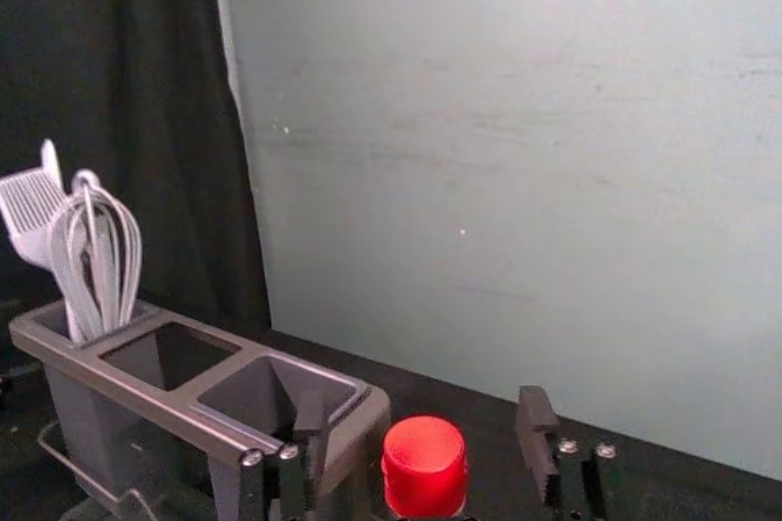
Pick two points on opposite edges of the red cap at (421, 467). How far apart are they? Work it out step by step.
Actual size ≈ 3.1 cm
Opposite edges: (380, 467), (467, 467)
Size in the image = 467 − 380 = 87 px
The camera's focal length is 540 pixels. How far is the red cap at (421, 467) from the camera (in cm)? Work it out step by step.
Distance from the camera = focal length × actual size / size in the image = 540 × 3.1 / 87 = 19.2 cm
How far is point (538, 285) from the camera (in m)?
0.762
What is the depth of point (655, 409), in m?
0.727
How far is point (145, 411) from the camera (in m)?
0.241
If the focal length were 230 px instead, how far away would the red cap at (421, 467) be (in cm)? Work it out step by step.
Distance from the camera = focal length × actual size / size in the image = 230 × 3.1 / 87 = 8.2 cm
